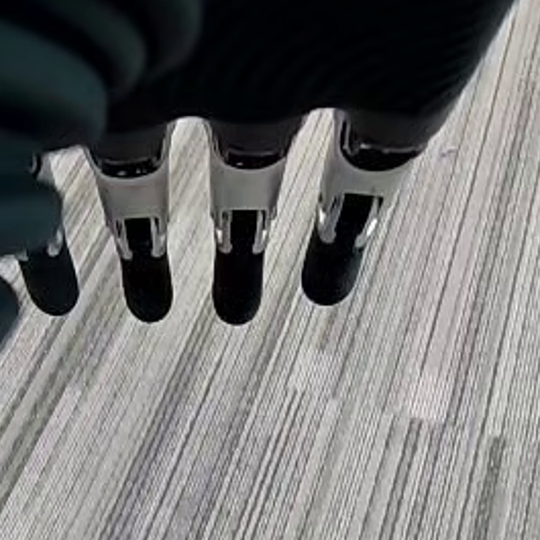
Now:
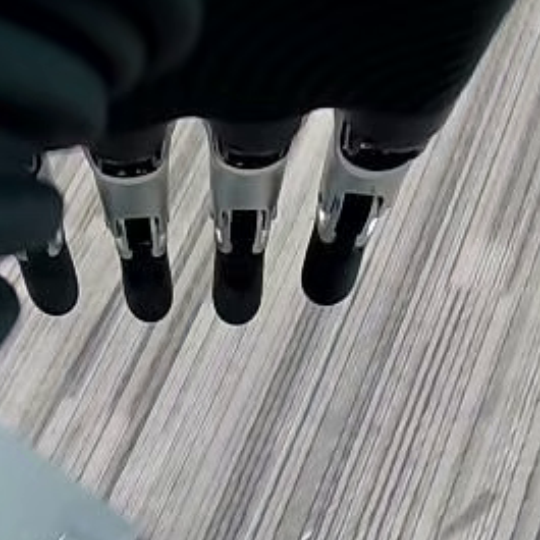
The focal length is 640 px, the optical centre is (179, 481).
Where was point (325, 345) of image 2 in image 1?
[181, 433]
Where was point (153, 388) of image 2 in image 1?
[17, 467]
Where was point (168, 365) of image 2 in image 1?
[29, 446]
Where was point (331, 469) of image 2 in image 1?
out of view
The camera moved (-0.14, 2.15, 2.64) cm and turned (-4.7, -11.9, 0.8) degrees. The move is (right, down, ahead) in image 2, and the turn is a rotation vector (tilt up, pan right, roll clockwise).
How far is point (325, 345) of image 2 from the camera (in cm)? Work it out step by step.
In image 1: (181, 433)
Lens distortion: small
Without the rotation = (181, 433) rotated by (4.7, 11.9, -0.8) degrees = (316, 377)
Disparity in y = 377 - 345 = 32 px
Pixels from centre = 377 - 481 = -104 px
Depth = (focal length * move down - pixels from centre * move ahead) / disparity = (640 * 2.15 - (-104) * 2.64) / 32 = (1376 - (-274.56)) / 32 = 1650.56 / 32 = 51.6 cm
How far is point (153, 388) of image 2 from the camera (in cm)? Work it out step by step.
In image 1: (17, 467)
Lens distortion: small
Without the rotation = (17, 467) rotated by (4.7, 11.9, -0.8) degrees = (152, 417)
Disparity in y = 417 - 388 = 29 px
Pixels from centre = 417 - 481 = -64 px
Depth = (focal length * move down - pixels from centre * move ahead) / disparity = (640 * 2.15 - (-64) * 2.64) / 29 = (1376 - (-168.96)) / 29 = 1544.96 / 29 = 53.3 cm
